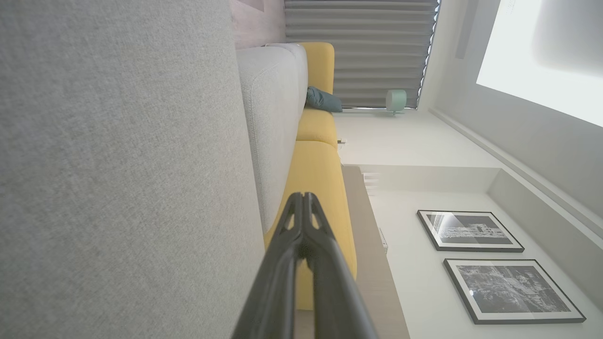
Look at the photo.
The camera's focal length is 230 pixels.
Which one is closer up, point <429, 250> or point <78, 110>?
Point <78, 110>.

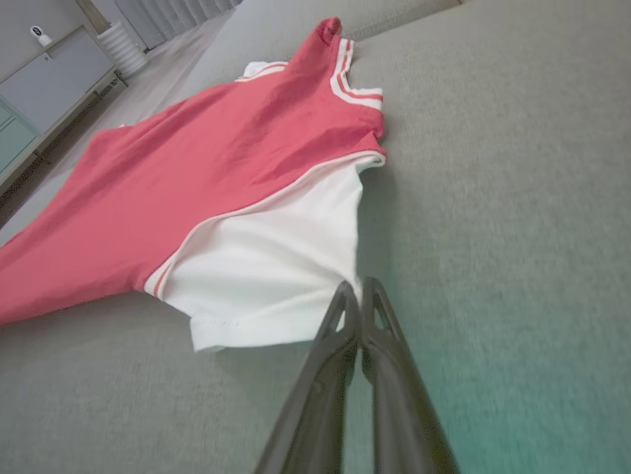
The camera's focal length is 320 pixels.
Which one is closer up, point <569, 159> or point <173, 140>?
Point <569, 159>.

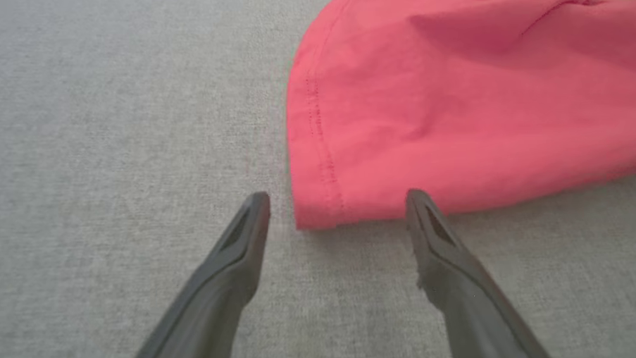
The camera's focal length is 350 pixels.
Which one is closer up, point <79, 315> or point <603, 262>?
Point <79, 315>.

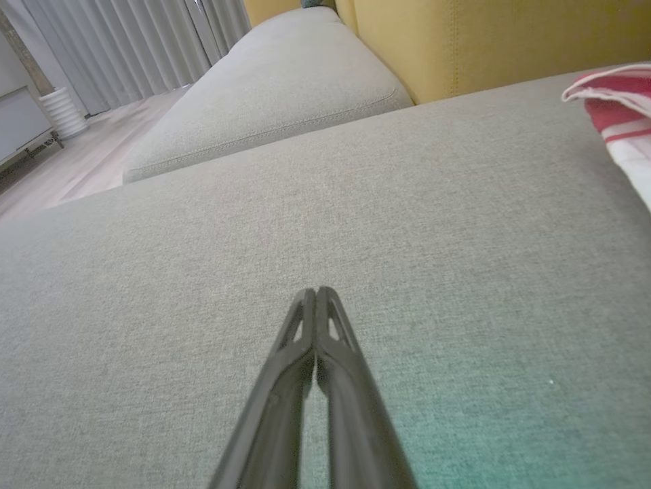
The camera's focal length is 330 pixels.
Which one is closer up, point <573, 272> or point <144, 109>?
Point <573, 272>.

